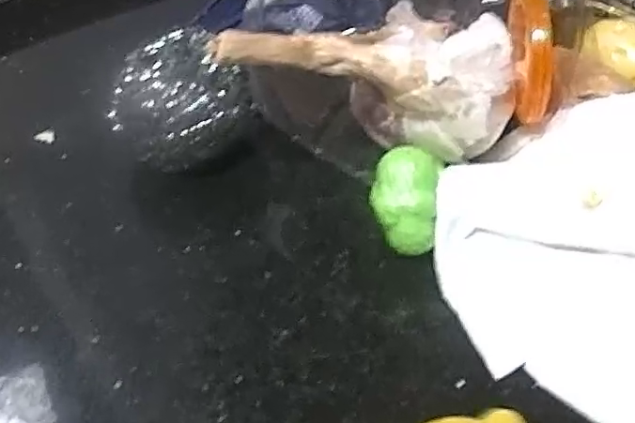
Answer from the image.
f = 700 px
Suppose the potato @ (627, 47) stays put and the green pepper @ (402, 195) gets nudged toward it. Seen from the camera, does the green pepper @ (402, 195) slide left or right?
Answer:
Right
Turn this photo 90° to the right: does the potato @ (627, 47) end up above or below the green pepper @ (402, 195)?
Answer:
Below
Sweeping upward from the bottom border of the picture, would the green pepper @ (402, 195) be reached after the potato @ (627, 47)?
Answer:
No
